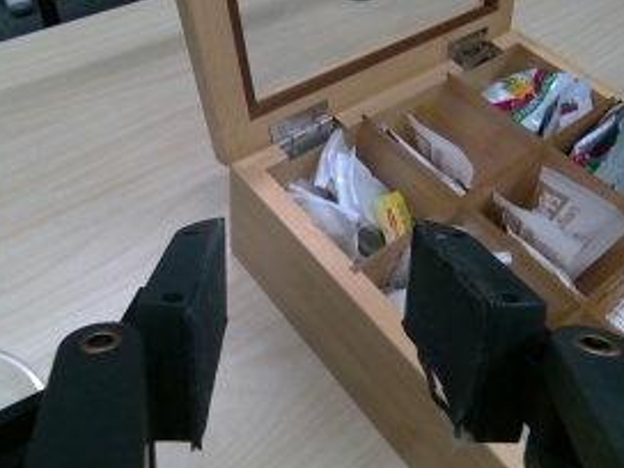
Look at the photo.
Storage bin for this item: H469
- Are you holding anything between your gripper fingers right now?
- No, my gripper fingers are open with nothing held between them.
- What's the range from the camera to the surface at [271, 425]?
- 9.6 in.
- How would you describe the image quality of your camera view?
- Slightly soft and grainy.
- Find the distance between the box at [340, 306] and the camera.
- 8.6 in.
- camera distance: the surface at [501, 159] less than the surface at [106, 76]? (Y/N)
- Y.
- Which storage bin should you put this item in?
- It should go in storage bin H469.
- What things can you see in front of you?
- I can see an open wooden box with compartments holding white and colorful packets and a small yellow item, on a light wood-look surface, along with my black gripper fingers.
- So how far is the surface at [501, 159] from the surface at [271, 425]?
- 7.8 in.
